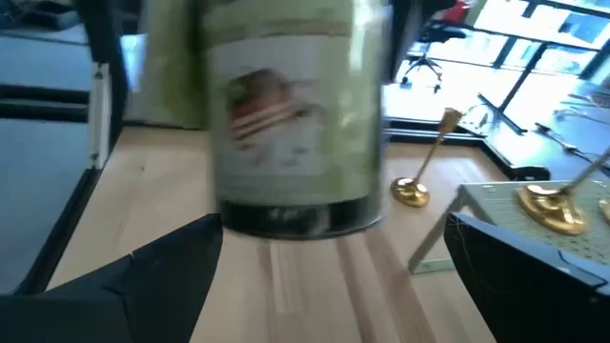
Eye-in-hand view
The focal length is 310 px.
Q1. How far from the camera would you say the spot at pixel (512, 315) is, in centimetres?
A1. Around 7.7 centimetres

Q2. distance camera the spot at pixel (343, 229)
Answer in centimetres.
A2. Around 10.1 centimetres

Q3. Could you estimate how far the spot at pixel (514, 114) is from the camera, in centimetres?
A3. Around 309.8 centimetres

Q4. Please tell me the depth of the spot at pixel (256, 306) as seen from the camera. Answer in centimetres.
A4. Around 33.7 centimetres

